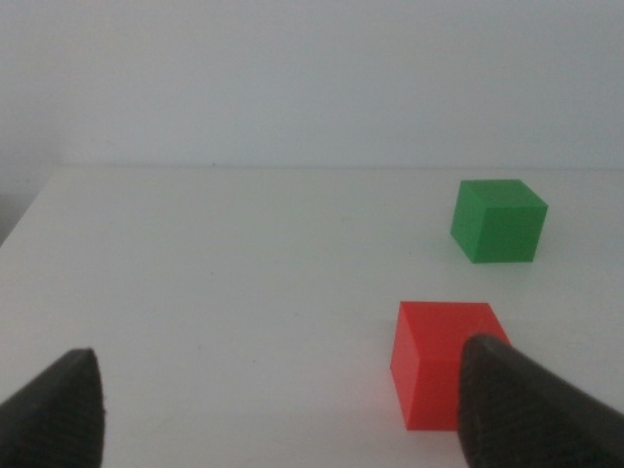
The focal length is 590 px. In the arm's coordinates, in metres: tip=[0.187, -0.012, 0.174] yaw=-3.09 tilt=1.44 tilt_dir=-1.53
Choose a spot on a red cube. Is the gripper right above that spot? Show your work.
Red cube: at (436, 324)
Going straight down, the gripper lands: below the image
Gap right in the image ≈ 0.095 m
Gap up in the image ≈ 0.172 m
Image right, in the arm's axes = (cos(yaw), sin(yaw)) = (cos(-3.09), sin(-3.09)) = (-0.999, -0.052)
Image up, in the arm's axes = (-sin(yaw), cos(yaw)) = (0.052, -0.999)
Move = gap right × image right + gap up × image up = 0.095 × (-0.999, -0.052) + 0.172 × (0.052, -0.999) = (-0.086, -0.177) m
Goal = tip + move = (0.187, -0.012) + (-0.086, -0.177) = (0.101, -0.189) m
Distance to move = √((-0.086)² + (-0.177)²) = 0.197 m
Lined up (within 0.02 m)? 0.197 ≥ 0.02, so no
